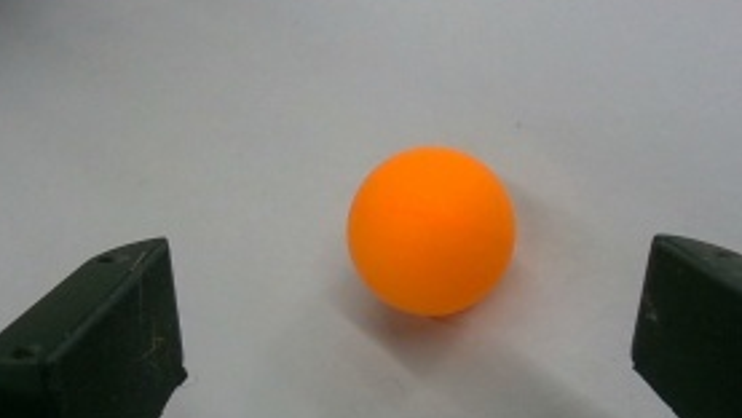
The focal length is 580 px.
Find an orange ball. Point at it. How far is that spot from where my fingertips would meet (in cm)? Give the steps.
Where the fingertips would meet: at (411, 325), depth ≈ 11.2 cm
Orange ball: at (432, 223), depth ≈ 12.6 cm
Forward = object depth − fingertip depth = 12.6 − 11.2 = 1.4 cm
Right of the fingertips ≈ 0.6 cm
Down from the fingertips ≈ -2.1 cm
Distance = √(forward² + right² + down²) = √(1.4² + 0.6² + (-2.1)²) = 2.6 cm
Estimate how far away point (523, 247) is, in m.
0.153
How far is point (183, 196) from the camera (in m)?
0.197
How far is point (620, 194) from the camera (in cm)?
15.3
